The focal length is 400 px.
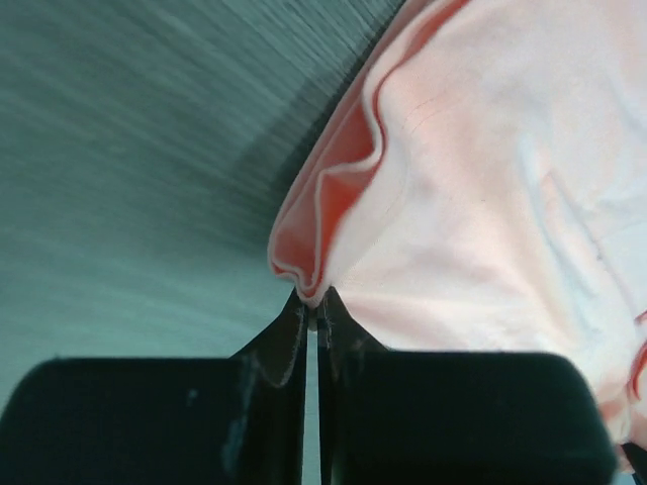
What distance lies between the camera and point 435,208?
181mm

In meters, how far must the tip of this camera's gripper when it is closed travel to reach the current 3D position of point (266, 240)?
0.028

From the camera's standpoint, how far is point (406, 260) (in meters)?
0.187

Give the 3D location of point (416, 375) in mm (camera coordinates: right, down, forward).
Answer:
(8, 11, 34)

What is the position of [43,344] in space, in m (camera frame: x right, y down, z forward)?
(-0.097, 0.034, 0.136)

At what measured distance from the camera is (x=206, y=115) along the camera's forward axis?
0.124 meters

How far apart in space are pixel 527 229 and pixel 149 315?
19.1 centimetres

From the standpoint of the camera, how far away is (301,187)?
0.479ft

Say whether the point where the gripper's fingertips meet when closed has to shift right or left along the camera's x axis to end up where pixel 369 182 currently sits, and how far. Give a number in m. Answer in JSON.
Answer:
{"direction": "right", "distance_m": 0.021}

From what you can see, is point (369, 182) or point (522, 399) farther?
point (369, 182)

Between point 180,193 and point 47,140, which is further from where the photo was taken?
point 180,193

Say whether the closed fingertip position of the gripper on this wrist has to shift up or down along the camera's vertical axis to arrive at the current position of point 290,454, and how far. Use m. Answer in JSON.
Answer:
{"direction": "down", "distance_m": 0.016}

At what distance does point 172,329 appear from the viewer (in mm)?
156

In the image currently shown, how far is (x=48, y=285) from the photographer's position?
0.416 ft

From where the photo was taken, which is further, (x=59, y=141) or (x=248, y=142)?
(x=248, y=142)

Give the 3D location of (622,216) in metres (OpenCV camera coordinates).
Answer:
(0.200, -0.019, 0.264)

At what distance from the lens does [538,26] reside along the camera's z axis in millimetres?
166

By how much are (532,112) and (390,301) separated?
0.368 ft

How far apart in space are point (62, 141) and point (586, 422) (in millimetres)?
130

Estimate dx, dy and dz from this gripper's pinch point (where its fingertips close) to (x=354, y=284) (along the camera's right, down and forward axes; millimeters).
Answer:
(17, 0, 30)

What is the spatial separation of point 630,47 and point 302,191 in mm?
184

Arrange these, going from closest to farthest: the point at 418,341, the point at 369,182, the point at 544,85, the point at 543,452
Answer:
the point at 543,452, the point at 369,182, the point at 544,85, the point at 418,341

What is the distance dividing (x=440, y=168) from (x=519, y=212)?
63 mm

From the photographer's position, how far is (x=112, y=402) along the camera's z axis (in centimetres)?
3.2

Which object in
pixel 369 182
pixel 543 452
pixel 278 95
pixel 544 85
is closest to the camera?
pixel 543 452

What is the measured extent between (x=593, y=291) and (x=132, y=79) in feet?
1.034

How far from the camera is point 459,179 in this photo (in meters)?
0.181
